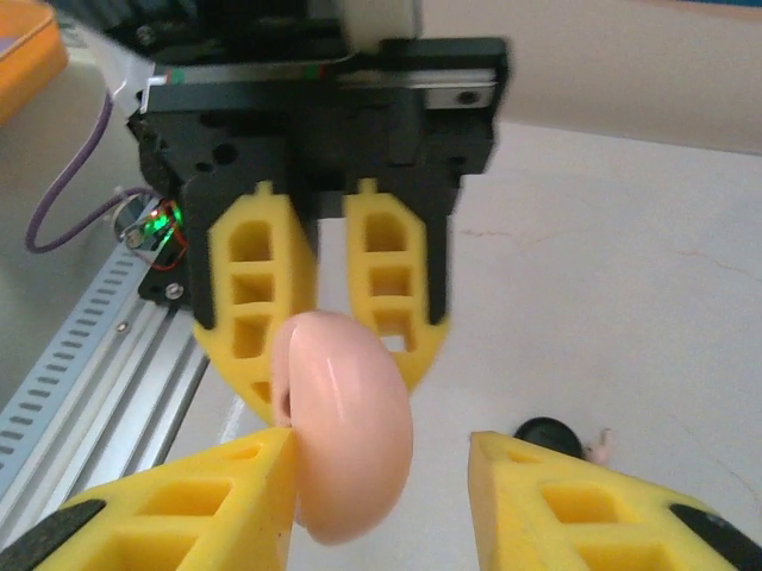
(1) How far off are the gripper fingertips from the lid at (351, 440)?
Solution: Around 19 mm.
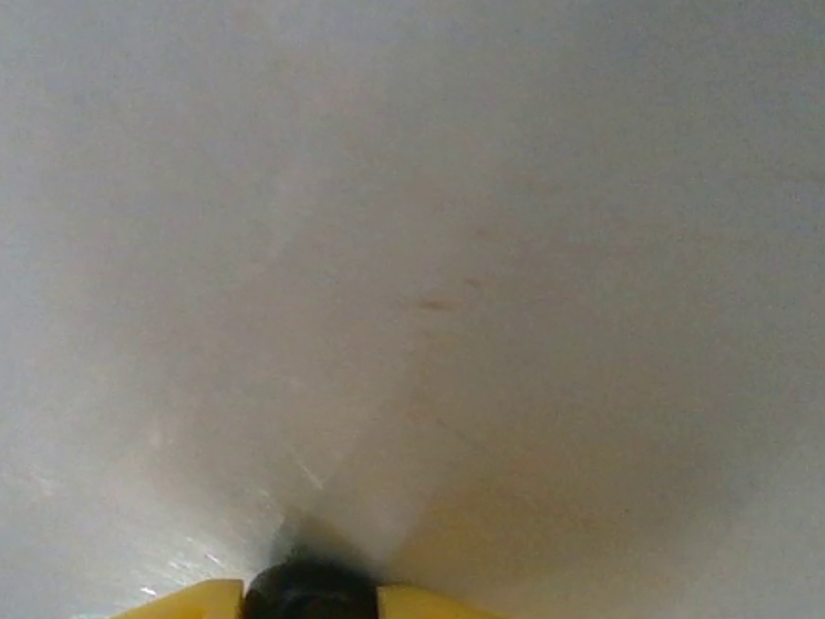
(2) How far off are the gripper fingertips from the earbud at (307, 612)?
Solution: Around 12 mm.
